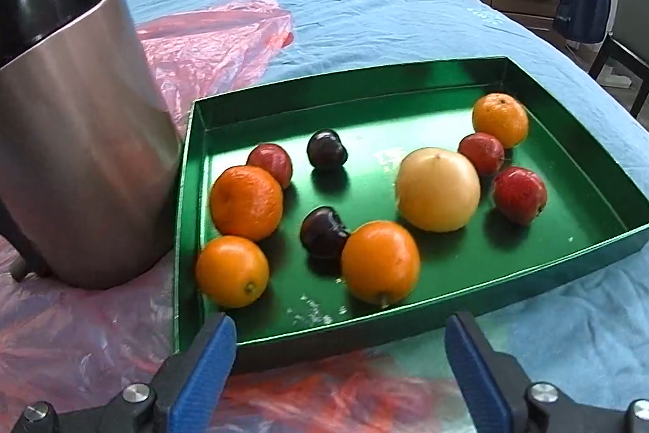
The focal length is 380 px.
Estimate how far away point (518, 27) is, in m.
0.494
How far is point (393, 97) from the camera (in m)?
0.324
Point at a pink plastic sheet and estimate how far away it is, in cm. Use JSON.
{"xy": [44, 347], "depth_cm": 16.7}
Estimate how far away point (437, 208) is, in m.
0.204
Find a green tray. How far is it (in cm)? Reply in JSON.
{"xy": [389, 111], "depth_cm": 30.9}
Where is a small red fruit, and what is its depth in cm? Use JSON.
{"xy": [518, 191], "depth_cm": 20.7}
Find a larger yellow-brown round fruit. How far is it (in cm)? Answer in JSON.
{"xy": [437, 185], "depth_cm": 20.2}
